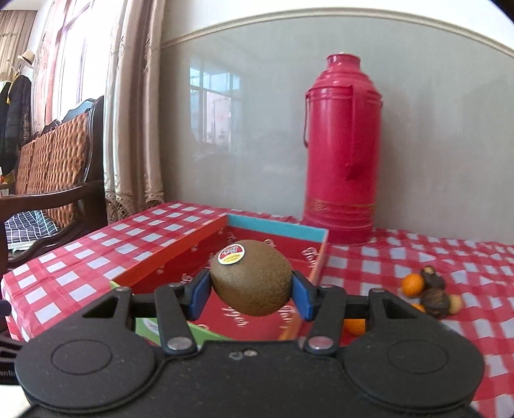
How wide is the brown kiwi from the gripper's point of view?
Around 1.7 inches
How far is the open cardboard box from me, looking through this camera?
Around 14.1 inches
Tell which is farther away: the brown kiwi or the tall red thermos.
The tall red thermos
